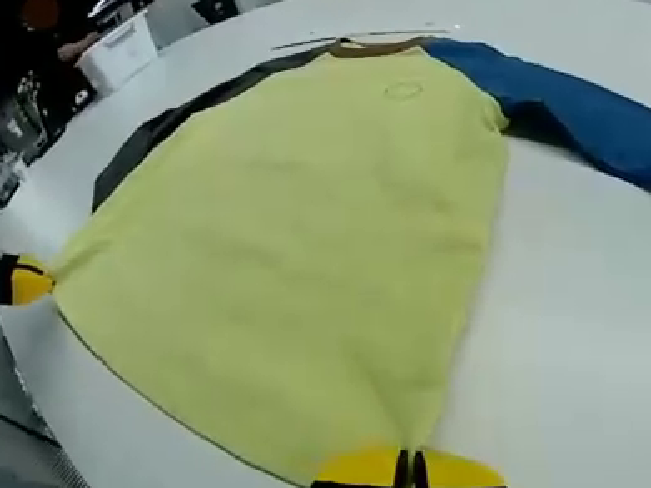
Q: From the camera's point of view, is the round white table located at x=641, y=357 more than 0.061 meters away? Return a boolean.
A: true
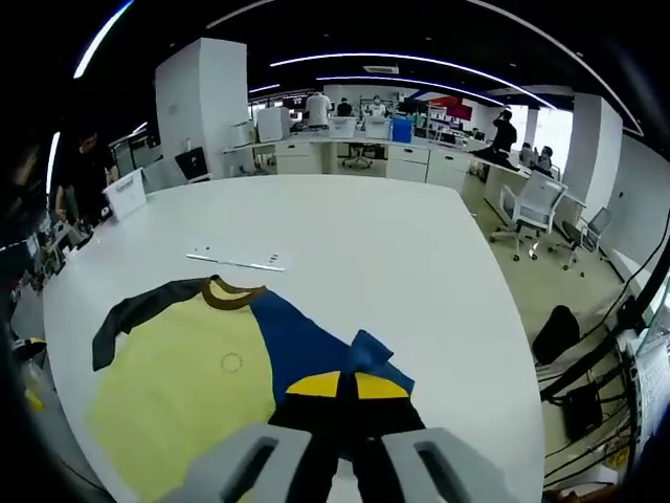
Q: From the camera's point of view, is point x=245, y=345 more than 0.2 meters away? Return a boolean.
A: true
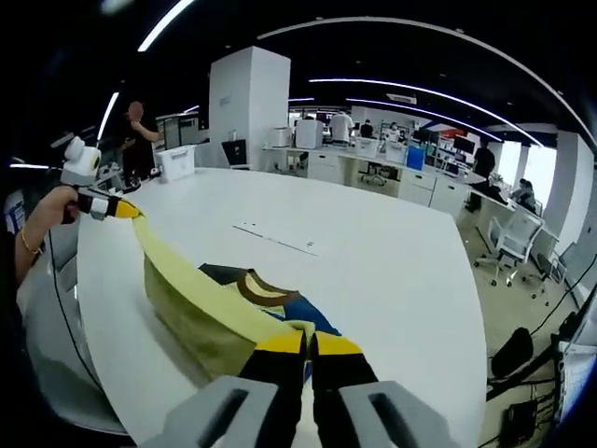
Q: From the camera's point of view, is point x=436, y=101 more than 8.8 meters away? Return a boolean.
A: false
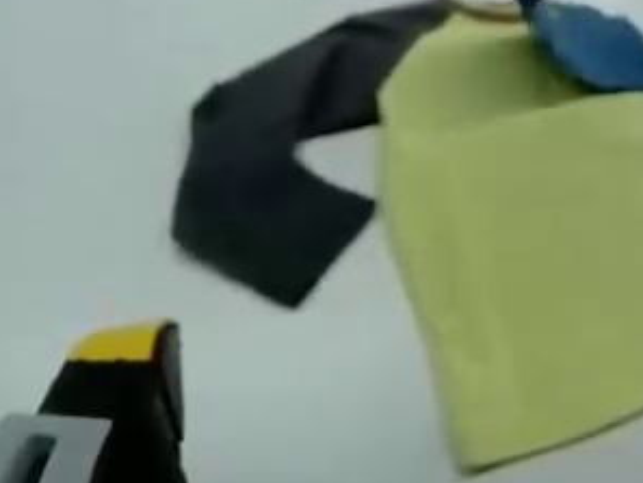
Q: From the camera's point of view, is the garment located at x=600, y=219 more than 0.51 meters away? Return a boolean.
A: false
